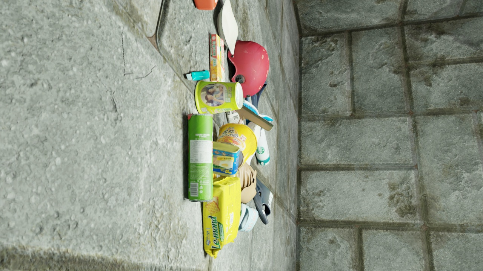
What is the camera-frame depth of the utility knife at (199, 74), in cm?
102.7
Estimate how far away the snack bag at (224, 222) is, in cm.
108.2
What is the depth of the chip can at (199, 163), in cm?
94.4
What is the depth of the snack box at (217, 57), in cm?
116.5
